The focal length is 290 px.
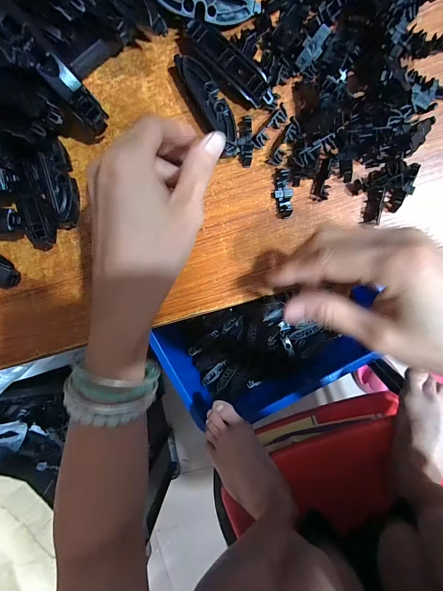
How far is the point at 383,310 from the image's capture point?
14.7cm

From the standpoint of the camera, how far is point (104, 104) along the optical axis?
0.230 metres

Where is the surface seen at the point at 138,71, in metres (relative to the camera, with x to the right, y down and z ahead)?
(-0.065, -0.174, 0.225)

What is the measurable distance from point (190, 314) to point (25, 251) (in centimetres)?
14.9

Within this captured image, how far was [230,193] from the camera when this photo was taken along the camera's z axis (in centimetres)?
22.7

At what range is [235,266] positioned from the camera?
9.08 inches

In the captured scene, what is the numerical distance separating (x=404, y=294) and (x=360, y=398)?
45.9 cm

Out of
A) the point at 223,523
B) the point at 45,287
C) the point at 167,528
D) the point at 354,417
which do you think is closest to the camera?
the point at 45,287

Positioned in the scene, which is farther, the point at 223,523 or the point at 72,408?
the point at 223,523

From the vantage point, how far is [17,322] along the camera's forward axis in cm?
24.8

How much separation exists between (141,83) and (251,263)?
16.4cm

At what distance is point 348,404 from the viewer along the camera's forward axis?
1.733 feet

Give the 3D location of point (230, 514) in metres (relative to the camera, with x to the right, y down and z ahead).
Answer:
(0.013, 0.322, 0.443)

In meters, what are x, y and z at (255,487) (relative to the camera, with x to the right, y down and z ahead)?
(0.047, 0.261, 0.409)

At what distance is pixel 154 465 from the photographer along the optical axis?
2.490 ft

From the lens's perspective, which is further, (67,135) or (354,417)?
(354,417)

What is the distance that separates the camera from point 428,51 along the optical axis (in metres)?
0.194

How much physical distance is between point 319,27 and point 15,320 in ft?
1.033

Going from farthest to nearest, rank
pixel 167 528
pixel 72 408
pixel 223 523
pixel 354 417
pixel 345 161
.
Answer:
pixel 167 528 > pixel 354 417 > pixel 223 523 > pixel 345 161 > pixel 72 408

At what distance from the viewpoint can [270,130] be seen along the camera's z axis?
0.714ft

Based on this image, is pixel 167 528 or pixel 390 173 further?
pixel 167 528

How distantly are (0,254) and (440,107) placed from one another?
0.354 metres
